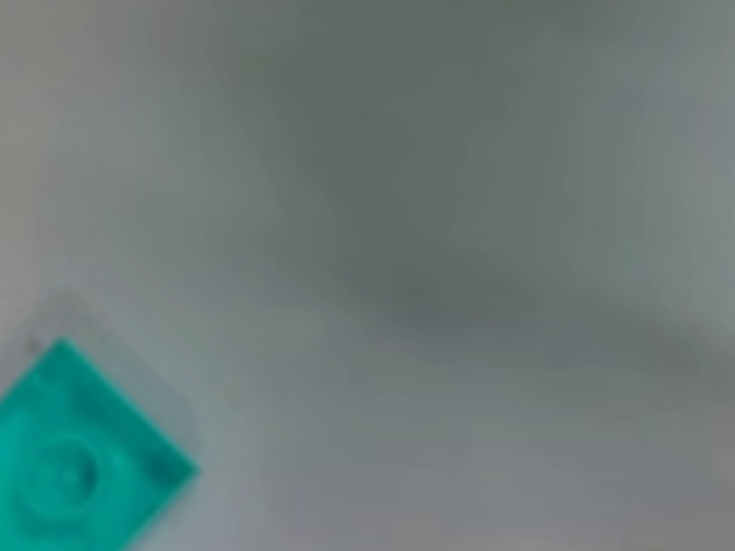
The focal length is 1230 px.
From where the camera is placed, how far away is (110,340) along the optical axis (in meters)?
0.215

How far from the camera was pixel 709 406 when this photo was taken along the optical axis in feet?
0.705

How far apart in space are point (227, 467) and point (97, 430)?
0.074 feet

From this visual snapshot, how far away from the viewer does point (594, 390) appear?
21.5 cm

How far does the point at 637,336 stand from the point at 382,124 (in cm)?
5.9

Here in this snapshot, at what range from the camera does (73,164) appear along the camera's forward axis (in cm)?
22.0

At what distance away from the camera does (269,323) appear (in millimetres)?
216

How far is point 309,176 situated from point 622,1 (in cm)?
6.7

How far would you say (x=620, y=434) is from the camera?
214mm

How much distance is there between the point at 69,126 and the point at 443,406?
3.29 inches

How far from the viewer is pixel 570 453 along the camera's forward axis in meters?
0.213

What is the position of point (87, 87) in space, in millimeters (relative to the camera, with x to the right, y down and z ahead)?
(-51, -34, 222)

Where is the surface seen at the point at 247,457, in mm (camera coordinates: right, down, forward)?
(-20, 31, 212)

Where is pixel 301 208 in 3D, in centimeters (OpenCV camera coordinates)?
(-1.2, -1.2, 21.9)

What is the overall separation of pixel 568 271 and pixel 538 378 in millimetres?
20

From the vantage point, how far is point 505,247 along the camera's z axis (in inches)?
8.62

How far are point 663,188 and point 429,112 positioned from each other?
0.145 feet

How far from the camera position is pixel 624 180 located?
222 millimetres
